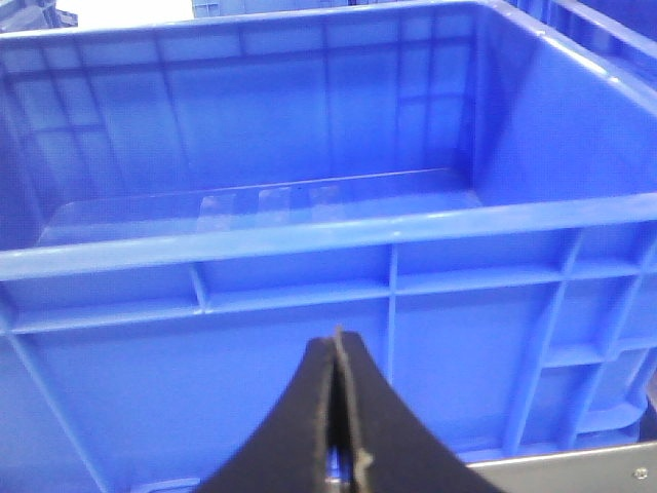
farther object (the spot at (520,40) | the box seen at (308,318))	the spot at (520,40)
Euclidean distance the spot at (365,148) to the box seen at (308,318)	29.1 centimeters
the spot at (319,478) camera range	6.4 centimeters
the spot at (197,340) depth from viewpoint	18.5 centimeters
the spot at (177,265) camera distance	16.2 centimeters
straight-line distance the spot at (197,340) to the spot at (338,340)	9.3 centimeters
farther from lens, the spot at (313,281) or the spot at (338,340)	the spot at (313,281)
